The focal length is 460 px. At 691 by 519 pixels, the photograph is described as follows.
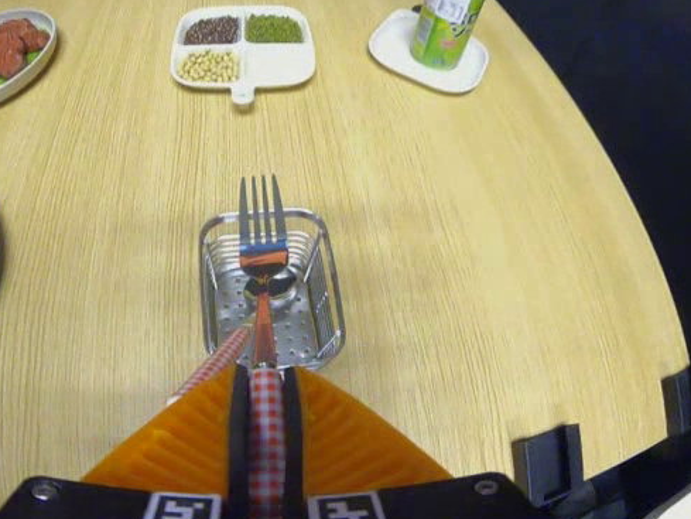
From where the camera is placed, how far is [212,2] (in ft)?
1.663

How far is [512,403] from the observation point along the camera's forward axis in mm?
347

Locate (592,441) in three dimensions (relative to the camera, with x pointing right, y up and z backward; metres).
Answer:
(0.226, -0.195, -0.339)

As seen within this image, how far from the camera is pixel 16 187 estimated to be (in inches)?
13.92

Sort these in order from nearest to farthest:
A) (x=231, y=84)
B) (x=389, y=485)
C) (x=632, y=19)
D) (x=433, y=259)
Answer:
1. (x=389, y=485)
2. (x=433, y=259)
3. (x=231, y=84)
4. (x=632, y=19)

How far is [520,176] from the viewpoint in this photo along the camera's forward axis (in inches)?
17.45

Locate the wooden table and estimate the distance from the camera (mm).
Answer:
(482,249), 401 mm

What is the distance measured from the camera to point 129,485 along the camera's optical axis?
8.0 cm

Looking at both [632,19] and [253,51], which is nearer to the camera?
[253,51]

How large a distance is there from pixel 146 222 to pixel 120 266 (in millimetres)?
49

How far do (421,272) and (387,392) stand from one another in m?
0.116

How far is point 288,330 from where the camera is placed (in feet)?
1.125

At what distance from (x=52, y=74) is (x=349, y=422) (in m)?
0.539

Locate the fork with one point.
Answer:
[262,221]

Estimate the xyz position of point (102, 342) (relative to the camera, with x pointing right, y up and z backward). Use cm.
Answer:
(-18.0, -8.0, -31.6)

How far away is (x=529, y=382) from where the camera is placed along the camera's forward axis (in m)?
0.356

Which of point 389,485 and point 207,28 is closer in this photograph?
point 389,485

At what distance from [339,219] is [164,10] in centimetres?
41.4

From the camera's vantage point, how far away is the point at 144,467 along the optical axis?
0.088 meters
